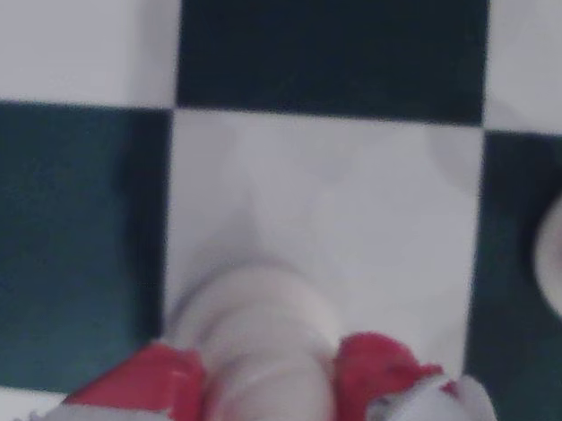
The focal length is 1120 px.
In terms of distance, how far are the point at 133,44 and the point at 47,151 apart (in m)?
0.017

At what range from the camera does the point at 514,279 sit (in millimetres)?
133

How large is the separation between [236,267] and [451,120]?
0.102 ft

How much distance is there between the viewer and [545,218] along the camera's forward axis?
0.132m

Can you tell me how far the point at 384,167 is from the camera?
13.2cm

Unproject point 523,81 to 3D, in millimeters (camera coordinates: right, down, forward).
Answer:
(29, -15, 130)

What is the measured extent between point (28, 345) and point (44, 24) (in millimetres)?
41

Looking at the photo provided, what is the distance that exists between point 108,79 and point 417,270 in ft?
0.144

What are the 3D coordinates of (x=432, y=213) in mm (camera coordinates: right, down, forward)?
(18, 0, 133)

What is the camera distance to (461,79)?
131 mm

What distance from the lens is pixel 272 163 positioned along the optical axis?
13.3cm

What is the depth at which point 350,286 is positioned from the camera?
134 millimetres

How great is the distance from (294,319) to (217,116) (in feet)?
0.089

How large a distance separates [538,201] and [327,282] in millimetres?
27

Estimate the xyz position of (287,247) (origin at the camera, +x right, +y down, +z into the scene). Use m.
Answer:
(0.001, 0.005, 0.134)

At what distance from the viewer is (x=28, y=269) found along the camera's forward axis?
0.136 meters

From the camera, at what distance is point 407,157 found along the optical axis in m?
0.132

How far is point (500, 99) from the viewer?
131 millimetres
